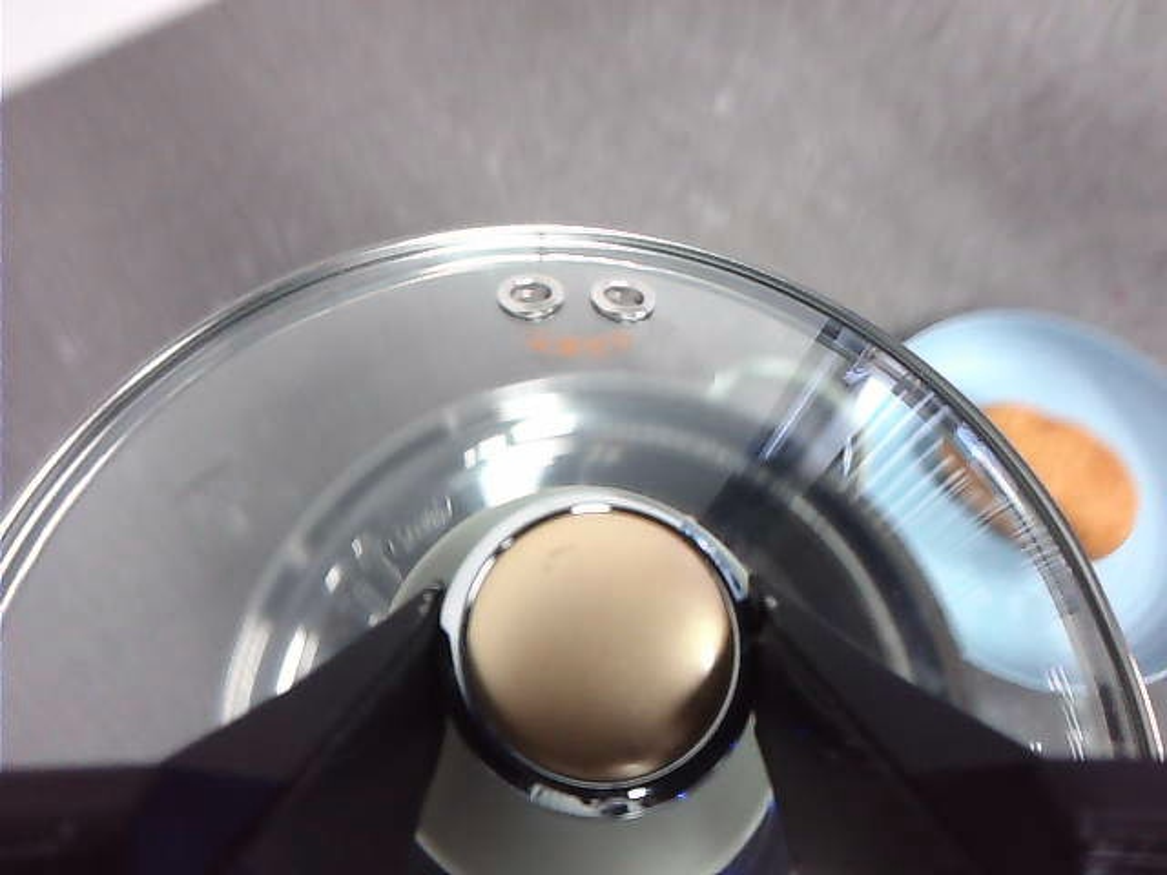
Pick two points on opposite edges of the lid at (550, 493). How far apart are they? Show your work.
Physical size ≈ 21.0 cm
Edges: (20, 497), (1037, 490)
Size in pixels = √((1037 − 20)² + (497 − 490)²) = 1017 px
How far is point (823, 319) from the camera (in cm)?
20.0
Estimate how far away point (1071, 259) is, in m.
0.497
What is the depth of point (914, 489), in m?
0.191
